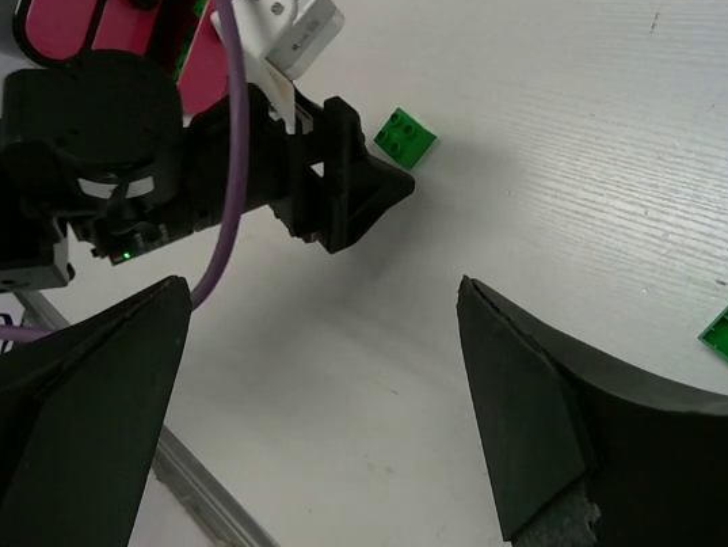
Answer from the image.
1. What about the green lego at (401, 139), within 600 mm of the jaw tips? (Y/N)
Y
